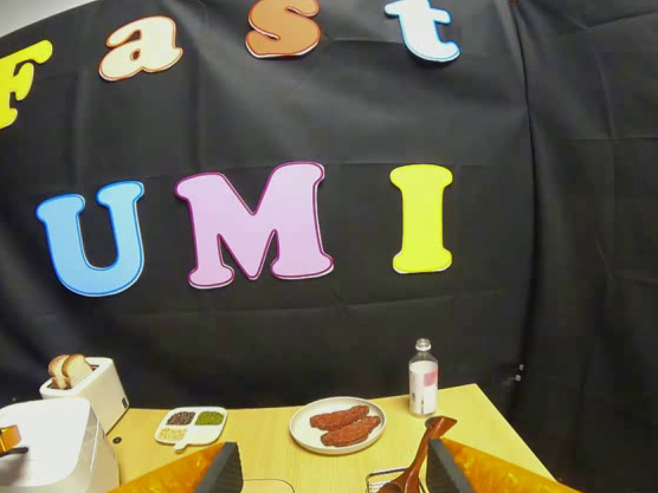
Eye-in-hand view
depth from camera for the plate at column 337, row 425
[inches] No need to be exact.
28 in
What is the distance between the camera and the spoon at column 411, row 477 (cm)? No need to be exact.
41 cm
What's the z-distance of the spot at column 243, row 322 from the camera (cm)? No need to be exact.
91 cm
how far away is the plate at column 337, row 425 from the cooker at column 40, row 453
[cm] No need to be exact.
58 cm
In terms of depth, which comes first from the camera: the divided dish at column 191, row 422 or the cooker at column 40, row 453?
the cooker
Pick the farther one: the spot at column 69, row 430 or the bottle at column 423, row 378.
the bottle at column 423, row 378
